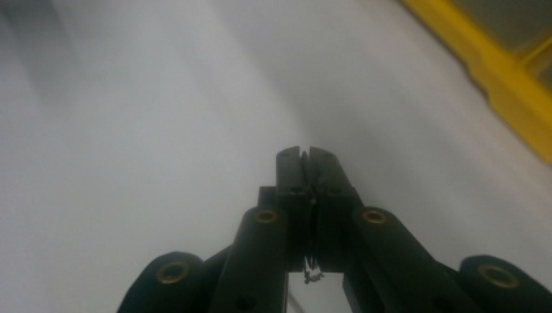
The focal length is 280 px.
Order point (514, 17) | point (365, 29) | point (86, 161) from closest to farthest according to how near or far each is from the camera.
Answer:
point (514, 17) < point (86, 161) < point (365, 29)

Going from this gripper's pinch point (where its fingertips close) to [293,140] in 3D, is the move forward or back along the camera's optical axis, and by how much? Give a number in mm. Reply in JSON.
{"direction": "forward", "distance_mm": 85}

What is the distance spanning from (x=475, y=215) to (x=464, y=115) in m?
0.069

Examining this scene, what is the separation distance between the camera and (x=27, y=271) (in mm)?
181

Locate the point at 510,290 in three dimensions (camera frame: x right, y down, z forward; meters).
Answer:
(0.041, 0.023, 0.049)

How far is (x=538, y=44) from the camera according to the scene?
0.161m

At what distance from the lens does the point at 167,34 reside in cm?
23.1

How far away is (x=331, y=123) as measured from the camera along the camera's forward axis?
7.84 inches

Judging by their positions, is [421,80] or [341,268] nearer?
[341,268]

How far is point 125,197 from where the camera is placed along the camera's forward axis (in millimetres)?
191

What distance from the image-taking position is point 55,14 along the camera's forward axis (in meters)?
0.244

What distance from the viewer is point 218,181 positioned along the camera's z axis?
19.1 centimetres

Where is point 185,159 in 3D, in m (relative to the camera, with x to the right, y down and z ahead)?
(-0.063, 0.003, 0.197)

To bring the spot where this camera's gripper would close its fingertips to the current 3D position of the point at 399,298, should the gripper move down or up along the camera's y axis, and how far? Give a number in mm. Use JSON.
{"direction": "down", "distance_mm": 17}

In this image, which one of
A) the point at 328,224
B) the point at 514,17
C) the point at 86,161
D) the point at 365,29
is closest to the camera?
the point at 328,224

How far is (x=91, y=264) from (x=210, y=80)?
14.8 centimetres

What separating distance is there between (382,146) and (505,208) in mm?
83

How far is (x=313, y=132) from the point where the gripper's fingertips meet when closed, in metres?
0.090

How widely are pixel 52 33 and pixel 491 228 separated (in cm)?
36.0

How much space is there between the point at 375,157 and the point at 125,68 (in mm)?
201

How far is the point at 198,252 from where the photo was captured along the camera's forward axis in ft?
0.584

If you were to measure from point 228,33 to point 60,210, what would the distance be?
17.8 centimetres

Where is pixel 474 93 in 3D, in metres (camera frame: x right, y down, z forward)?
(0.142, -0.045, 0.200)

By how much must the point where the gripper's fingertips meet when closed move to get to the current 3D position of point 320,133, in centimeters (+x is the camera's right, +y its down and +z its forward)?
(2.3, -2.2, 8.5)

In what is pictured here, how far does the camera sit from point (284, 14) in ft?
0.754

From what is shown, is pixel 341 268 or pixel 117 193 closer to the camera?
pixel 341 268

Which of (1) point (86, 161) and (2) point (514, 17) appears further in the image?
(1) point (86, 161)
